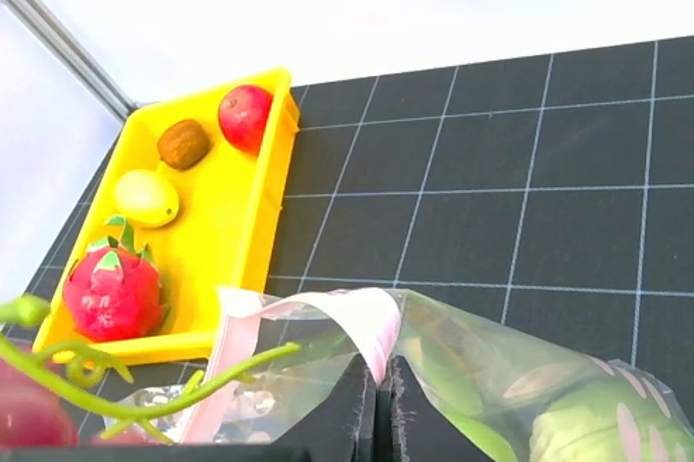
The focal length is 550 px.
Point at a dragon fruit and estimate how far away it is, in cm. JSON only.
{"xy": [113, 289], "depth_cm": 53.9}
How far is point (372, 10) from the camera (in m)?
0.638
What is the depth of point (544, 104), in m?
0.572
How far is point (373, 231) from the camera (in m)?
0.568
